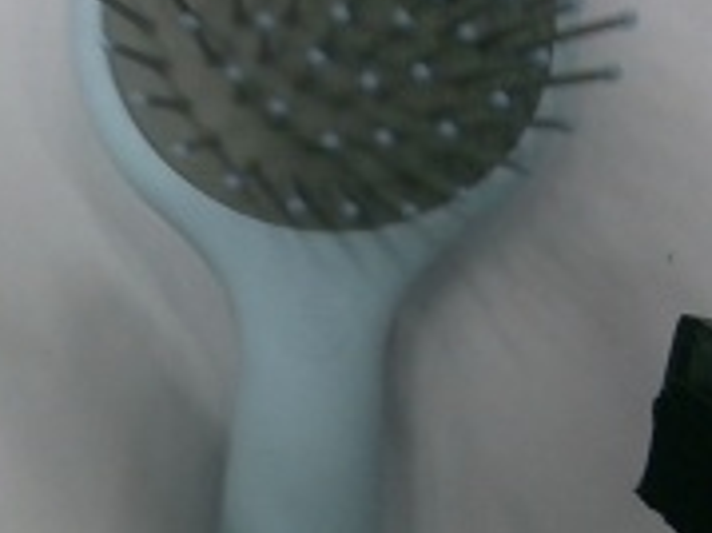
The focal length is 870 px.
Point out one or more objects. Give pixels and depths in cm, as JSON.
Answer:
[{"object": "brush handle", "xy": [304, 499], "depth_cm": 11.5}]

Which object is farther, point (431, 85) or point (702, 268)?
point (702, 268)

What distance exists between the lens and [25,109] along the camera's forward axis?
13.1cm

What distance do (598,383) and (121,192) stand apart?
8.2 cm

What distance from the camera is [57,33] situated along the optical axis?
0.434ft

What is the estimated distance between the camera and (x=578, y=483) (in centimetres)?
14.3

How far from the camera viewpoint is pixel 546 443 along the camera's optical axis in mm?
143

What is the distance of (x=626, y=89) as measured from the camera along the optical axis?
149mm

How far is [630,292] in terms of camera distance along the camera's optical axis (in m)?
0.147

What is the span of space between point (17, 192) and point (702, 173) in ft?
0.360

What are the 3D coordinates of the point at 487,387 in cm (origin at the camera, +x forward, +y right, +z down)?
(14.2, 2.0, 1.9)

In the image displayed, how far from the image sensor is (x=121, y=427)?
130 mm

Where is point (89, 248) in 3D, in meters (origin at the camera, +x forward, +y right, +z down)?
(0.131, -0.042, -0.003)

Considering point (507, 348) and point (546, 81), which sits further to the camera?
point (507, 348)

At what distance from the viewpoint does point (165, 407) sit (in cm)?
13.2

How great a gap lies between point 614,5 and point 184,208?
0.263 ft

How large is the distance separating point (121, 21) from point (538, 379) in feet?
0.275

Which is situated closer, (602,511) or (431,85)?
(431,85)
